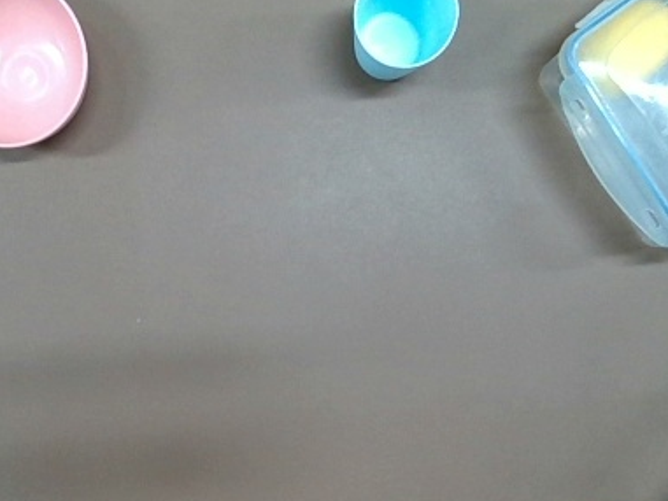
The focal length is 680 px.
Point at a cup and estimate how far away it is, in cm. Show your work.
Location: (407, 4)
Edges: (355, 19), (458, 19)
Span in the image = 458 - 355 = 103 px
Real span: about 8.1 cm
Depth = focal length * real span / span in the image = 680 * 8.1 / 103 = 53.5 cm
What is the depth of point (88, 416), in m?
0.627
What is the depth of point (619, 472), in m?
0.618
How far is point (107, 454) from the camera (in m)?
0.632
